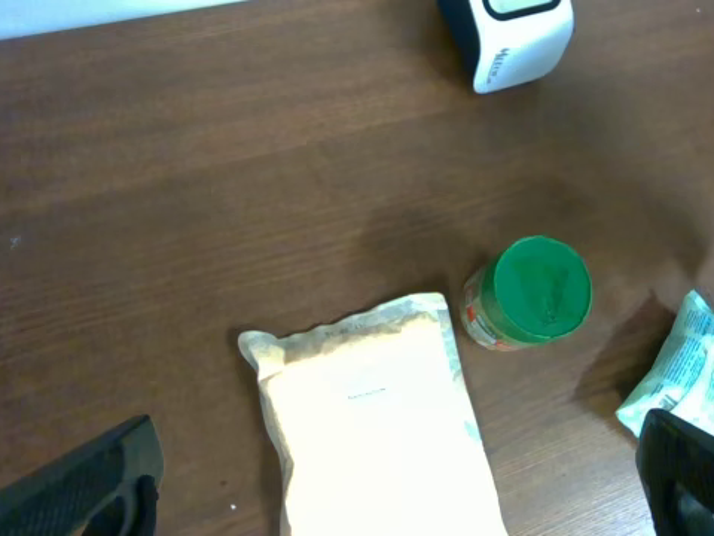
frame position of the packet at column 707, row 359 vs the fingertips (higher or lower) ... higher
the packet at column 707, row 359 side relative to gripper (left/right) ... right
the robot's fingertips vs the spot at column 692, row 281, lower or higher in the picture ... lower
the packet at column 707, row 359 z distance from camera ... 35.5 cm
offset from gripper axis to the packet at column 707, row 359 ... right 22.6 cm, down 14.4 cm
